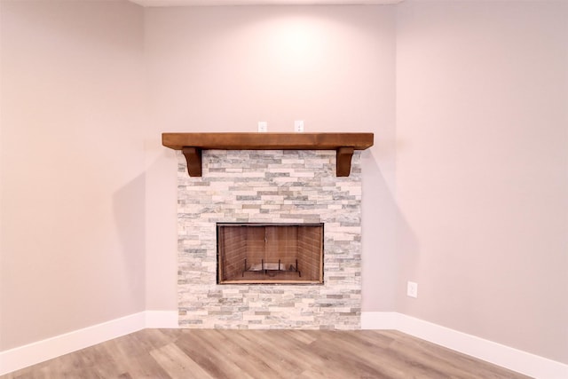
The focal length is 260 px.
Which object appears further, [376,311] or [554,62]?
[376,311]

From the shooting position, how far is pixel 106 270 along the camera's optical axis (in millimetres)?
1926

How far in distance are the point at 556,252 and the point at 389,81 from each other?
150 cm

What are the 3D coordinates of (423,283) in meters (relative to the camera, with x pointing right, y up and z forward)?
(1.02, -0.69, 1.92)

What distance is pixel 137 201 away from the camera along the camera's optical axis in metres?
2.04

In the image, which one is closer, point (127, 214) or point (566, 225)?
point (566, 225)

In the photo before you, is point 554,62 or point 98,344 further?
point 98,344

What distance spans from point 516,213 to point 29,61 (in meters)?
3.14

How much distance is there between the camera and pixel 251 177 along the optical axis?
2.03 metres

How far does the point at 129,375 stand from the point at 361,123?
2.24 metres

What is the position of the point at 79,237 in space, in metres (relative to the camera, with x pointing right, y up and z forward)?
(-1.42, -0.33, 1.82)

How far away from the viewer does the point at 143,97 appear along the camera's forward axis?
2.06 m

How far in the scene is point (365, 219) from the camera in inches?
80.4

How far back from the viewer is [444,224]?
184cm

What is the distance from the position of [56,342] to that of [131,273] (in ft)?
1.84

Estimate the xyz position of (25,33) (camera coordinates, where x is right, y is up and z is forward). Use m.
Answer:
(-1.60, 0.96, 1.62)

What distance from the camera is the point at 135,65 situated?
202 centimetres

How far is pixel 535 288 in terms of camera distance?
1.54m

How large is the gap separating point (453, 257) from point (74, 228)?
261 centimetres

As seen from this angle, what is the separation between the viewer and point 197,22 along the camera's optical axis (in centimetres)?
204

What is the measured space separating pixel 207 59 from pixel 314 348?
2.25 m
